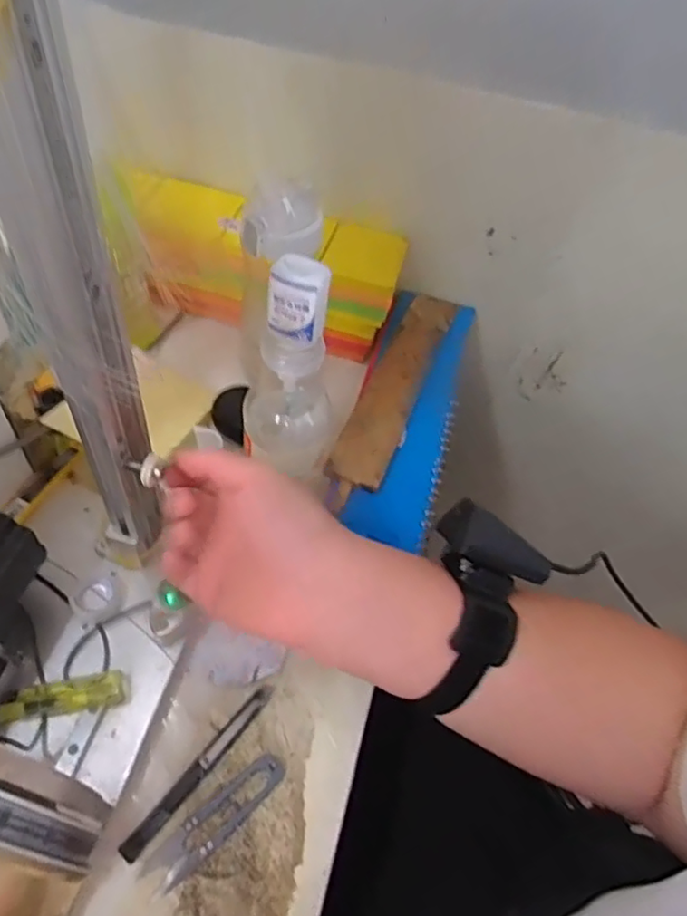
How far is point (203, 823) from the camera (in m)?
0.372
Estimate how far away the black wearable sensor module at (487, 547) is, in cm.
35.9
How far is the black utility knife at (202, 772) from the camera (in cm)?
39.6
